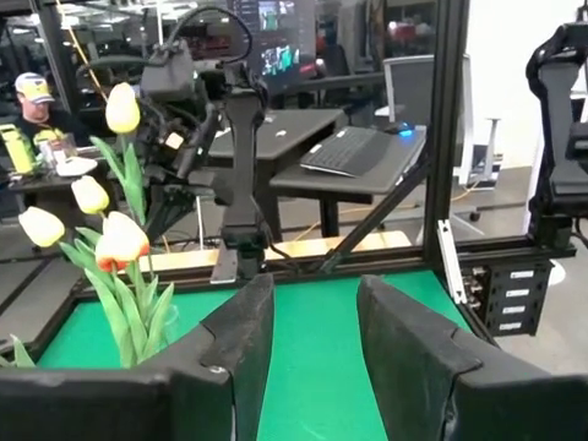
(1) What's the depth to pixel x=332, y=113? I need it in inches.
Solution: ~61.5 in
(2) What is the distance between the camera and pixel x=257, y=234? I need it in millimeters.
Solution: ~732 mm
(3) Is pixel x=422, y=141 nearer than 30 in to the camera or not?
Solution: No
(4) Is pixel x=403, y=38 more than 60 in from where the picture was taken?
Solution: Yes
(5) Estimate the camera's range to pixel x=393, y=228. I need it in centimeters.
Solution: ~93.2 cm
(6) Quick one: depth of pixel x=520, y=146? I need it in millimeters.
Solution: ~3236 mm
